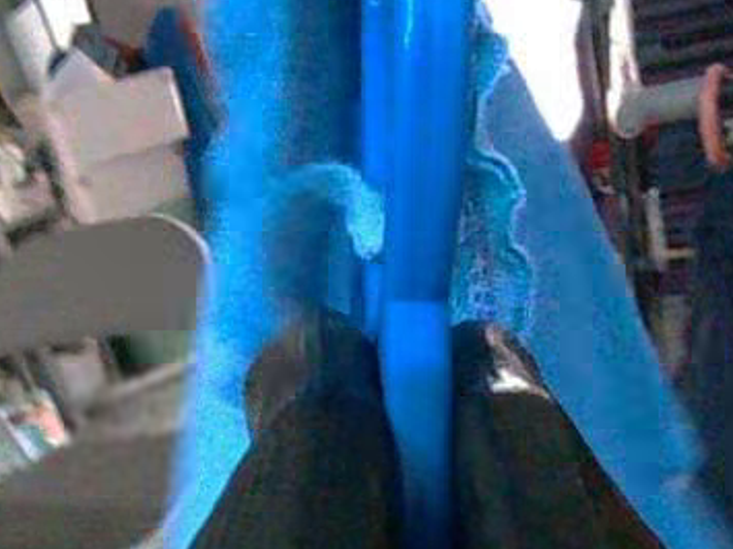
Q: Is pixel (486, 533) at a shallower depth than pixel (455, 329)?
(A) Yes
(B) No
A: A
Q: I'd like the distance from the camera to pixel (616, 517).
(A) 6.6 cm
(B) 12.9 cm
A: A
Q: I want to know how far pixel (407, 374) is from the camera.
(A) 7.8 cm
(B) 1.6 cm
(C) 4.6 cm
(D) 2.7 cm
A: A
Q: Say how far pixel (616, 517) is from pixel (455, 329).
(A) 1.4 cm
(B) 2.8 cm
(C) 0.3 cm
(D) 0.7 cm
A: B
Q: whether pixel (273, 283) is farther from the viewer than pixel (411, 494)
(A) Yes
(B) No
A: A
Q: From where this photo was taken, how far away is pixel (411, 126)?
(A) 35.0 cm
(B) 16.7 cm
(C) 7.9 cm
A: C
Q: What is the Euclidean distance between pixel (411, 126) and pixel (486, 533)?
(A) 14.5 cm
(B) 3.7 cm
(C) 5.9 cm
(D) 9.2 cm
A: B
